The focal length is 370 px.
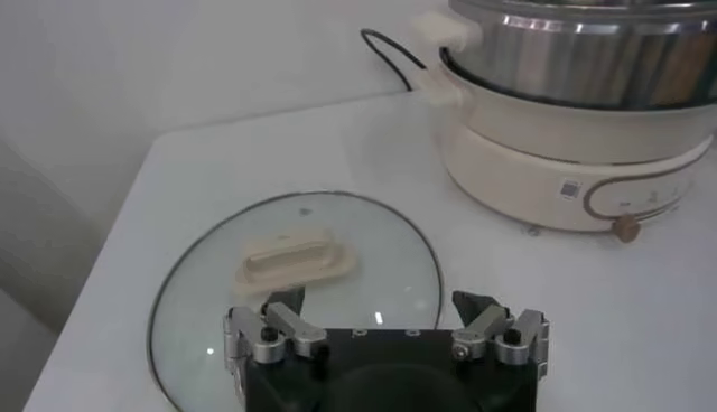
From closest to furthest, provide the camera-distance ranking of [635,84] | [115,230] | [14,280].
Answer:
[635,84], [115,230], [14,280]

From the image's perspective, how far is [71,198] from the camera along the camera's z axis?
25.76 inches

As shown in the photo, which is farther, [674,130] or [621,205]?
[621,205]

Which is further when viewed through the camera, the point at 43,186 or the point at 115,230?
the point at 43,186

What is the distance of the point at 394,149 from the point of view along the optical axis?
1.774 ft

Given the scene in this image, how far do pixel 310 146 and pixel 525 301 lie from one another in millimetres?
368

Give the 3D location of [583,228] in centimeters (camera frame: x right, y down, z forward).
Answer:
(22.9, 1.7, 37.4)

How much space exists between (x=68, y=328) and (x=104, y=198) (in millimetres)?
394

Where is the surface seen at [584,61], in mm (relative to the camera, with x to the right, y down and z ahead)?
(171, -114, 277)

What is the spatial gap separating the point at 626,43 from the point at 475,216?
0.698 feet

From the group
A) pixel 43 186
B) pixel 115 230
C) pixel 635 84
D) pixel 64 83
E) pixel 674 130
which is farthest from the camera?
pixel 43 186

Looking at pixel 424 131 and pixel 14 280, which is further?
pixel 14 280

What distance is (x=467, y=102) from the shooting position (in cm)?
36.2

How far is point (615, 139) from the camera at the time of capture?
12.19 inches

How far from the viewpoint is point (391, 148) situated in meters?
0.54

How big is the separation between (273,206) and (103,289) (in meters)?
0.20

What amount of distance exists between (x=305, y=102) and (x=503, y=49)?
405 mm

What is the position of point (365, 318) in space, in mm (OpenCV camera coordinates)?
(6, 95, 331)

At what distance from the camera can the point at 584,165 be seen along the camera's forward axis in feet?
1.09

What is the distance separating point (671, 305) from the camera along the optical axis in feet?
1.06

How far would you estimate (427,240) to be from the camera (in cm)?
39.2

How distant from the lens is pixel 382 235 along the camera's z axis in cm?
40.2

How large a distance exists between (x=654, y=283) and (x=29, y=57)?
81.1 cm
